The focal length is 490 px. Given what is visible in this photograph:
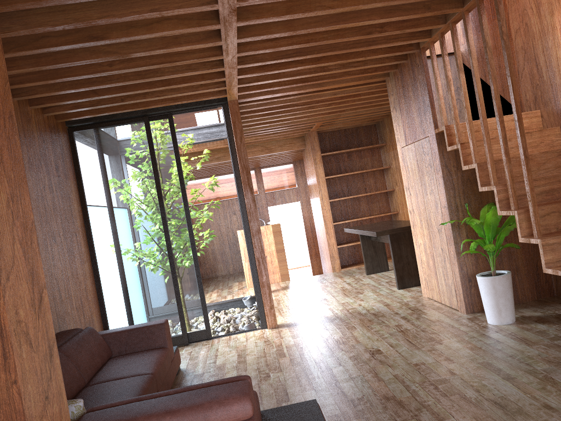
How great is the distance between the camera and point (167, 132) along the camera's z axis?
4.82 meters

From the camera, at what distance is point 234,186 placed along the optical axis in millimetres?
10258

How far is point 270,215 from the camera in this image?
12.5 metres

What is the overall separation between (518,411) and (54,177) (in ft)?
12.4

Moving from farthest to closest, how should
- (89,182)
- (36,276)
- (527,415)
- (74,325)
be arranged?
(89,182) → (74,325) → (527,415) → (36,276)

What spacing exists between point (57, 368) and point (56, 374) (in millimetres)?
24

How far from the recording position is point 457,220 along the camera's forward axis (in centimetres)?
414

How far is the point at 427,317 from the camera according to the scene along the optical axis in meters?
4.24

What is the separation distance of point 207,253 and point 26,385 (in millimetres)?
8908

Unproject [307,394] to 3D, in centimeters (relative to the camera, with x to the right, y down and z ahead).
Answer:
(12, 112, 299)

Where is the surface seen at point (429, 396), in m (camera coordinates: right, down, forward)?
(0.78, 1.01, 2.67)

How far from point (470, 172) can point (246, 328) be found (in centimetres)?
267

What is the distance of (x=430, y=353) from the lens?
3333 mm

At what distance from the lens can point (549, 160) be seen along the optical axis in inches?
141

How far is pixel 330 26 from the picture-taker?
3229 millimetres

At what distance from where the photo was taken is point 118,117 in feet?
15.4

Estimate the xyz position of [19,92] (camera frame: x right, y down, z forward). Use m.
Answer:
(-1.97, -0.88, 3.56)

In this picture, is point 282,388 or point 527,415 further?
point 282,388

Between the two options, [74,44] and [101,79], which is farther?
[101,79]

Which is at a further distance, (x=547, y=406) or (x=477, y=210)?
(x=477, y=210)

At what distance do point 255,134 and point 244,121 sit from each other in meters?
0.99

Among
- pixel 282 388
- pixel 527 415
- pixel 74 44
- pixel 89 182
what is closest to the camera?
pixel 527 415

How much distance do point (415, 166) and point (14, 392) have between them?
13.3 ft
